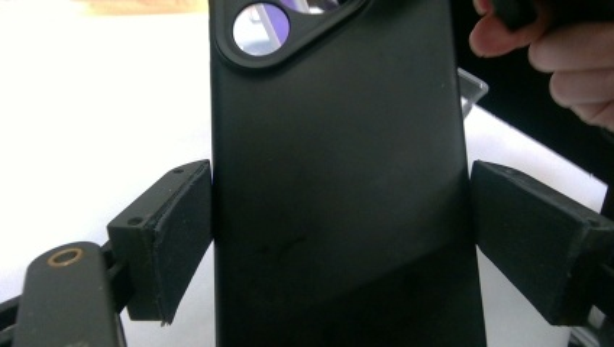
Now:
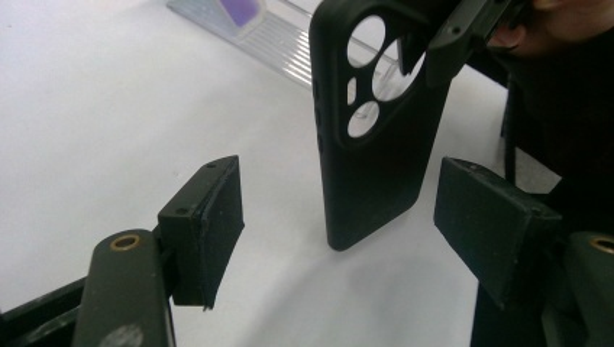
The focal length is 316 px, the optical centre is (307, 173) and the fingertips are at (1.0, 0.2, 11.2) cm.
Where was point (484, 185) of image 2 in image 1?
[527, 192]
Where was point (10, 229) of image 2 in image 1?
out of view
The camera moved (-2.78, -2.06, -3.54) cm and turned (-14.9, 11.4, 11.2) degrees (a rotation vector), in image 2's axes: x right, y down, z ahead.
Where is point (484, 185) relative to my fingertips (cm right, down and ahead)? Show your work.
Same point in image 1: (527, 192)
Lens distortion: small
Without the rotation = (527, 192) rotated by (14.9, -11.4, -11.2) degrees = (441, 77)
Shift in y = 77 − 185 = -108 px
Pixels from centre = 77 − 173 = -96 px
Depth = (focal length × move down − pixels from centre × move ahead) ÷ shift = (316 × (-2.06) − (-96) × (-3.54)) ÷ (-108) = (-650.96 − 339.84) ÷ (-108) = -990.8 ÷ (-108) = 9.2 cm
Right of the camera = (x − centre x) × depth ÷ focal length = (484 − 307) × 9.2 ÷ 316 = 5.2 cm
Down from the camera = (y − centre y) × depth ÷ focal length = (185 − 173) × 9.2 ÷ 316 = 0.3 cm
Offset = (right, down, depth) − fingertips = (5.2, 0.3, 9.2) − (1.0, 0.2, 11.2) = (4.2, 0.1, -2.0) cm
Would closing now pinch that exact spot? maybe
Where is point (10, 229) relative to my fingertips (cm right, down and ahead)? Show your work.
Same point in image 1: out of view, so can't triangulate
Depth by eye ≈ 18.3 cm
Right of the camera ≈ -17.4 cm
Down from the camera ≈ 3.3 cm
Offset = (right, down, depth) − fingertips = (-17.4, 3.3, 18.3) − (1.0, 0.2, 11.2) = (-18.4, 3.1, 7.1) cm
Would closing now pinch that exact spot? no
